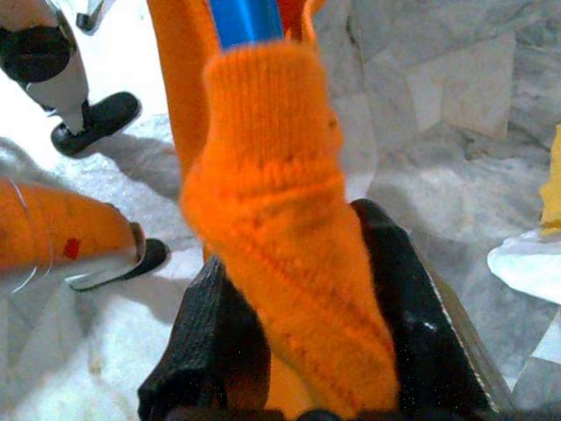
Question: Tell me the distance between the camera and the spot at pixel [351, 98].
[A] 143.0 cm [B] 87.7 cm
Answer: [B]

Question: i need the depth for the spot at pixel [339, 17]
[A] 89.5 cm [B] 133.5 cm
Answer: [A]

Question: Need depth of the blue bar at [245, 18] from the camera.
[A] 3.1 cm [B] 6.5 cm
Answer: [B]

Question: Camera-to-spot at pixel [104, 140] range?
[A] 74.2 cm [B] 44.5 cm
Answer: [A]

Question: Estimate the distance from the camera to the spot at pixel [520, 117].
[A] 32.3 cm [B] 97.0 cm [C] 18.6 cm [D] 56.0 cm
Answer: [B]

Question: How far are the blue bar at [245, 18] and the spot at pixel [95, 264] from each other?
[A] 21.3 cm [B] 32.6 cm
Answer: [B]

Question: What is the distance between the spot at pixel [104, 140] and the spot at pixel [37, 60], measured point to point?
[A] 22.8 cm [B] 35.9 cm [C] 56.5 cm
Answer: [B]

